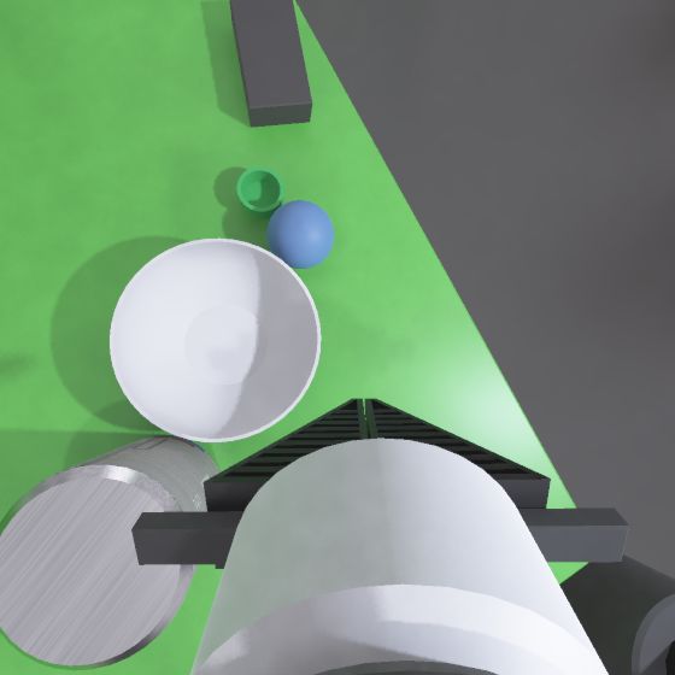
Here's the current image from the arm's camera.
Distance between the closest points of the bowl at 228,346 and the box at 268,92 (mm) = 96
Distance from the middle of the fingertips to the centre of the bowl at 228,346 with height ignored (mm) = 69
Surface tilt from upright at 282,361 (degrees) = 53
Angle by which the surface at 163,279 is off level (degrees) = 59
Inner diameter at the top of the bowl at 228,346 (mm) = 112
